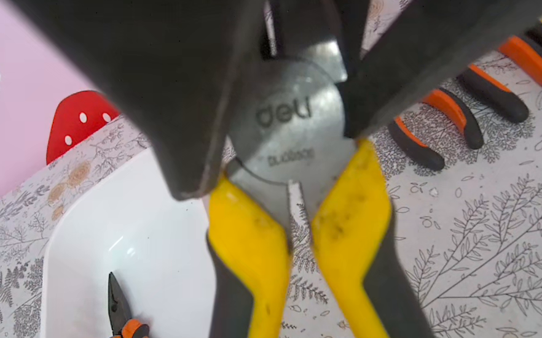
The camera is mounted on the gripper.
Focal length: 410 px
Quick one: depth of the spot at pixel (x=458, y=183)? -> 28 cm
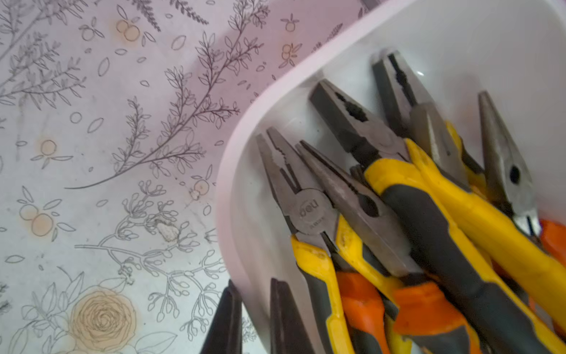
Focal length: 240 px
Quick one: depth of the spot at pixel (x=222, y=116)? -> 14 cm
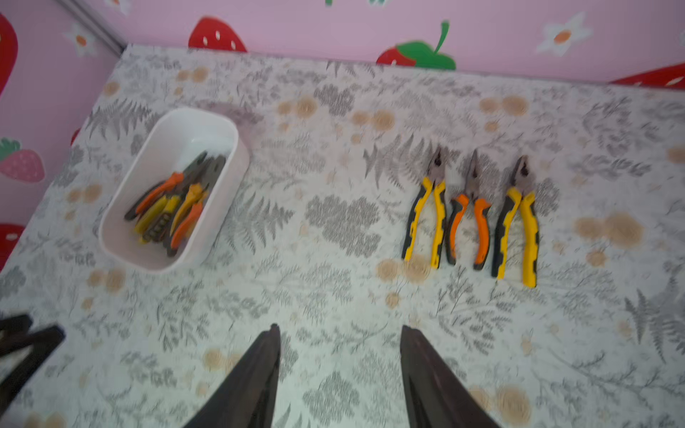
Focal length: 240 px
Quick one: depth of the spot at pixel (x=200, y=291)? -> 38 cm
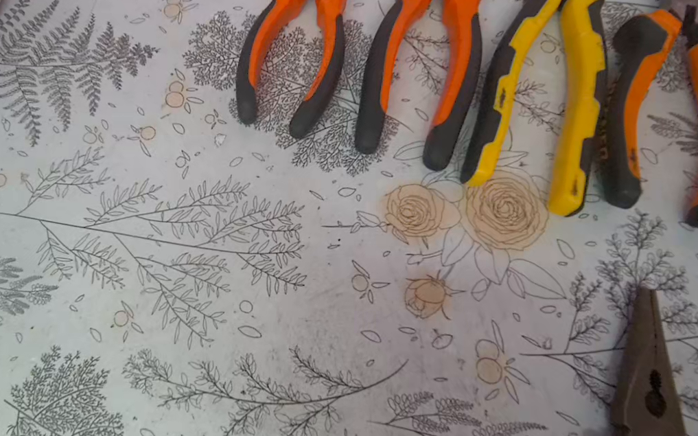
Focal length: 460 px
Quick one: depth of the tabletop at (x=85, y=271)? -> 21 cm
